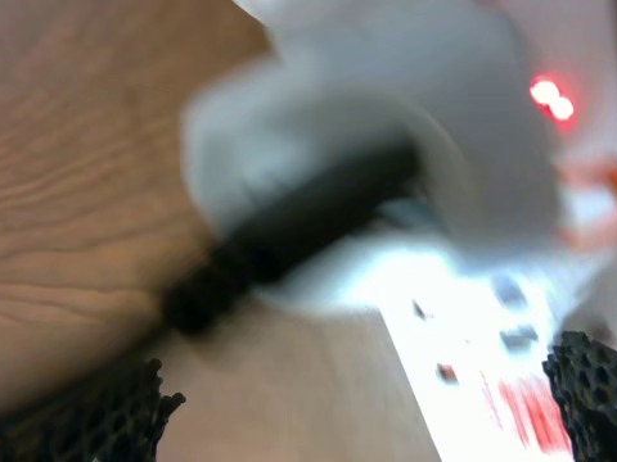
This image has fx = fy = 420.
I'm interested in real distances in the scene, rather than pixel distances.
So how far is point (503, 290) from point (85, 154)? Answer in a sentence.
I'd say 181 millimetres.
Of the socket at (518, 342) and point (154, 252), which has the smaller depth? Answer in a sentence.
The socket at (518, 342) is in front.
From where this photo was taken, how far away is point (221, 313)? Answer in a sentence.
Point (221, 313) sits about 198 millimetres away.
Need depth of point (503, 290) from the camera. Tell me briefly.
98 millimetres.
Given point (279, 394) and point (118, 402), return the one farther from the camera. Tell me briefly.
Point (279, 394).
Estimate how far from the lens point (85, 154) is. Tell me briefly.
192 millimetres from the camera.
What depth does the camera see point (271, 167) at? Answer in a sentence.
Its depth is about 73 millimetres.
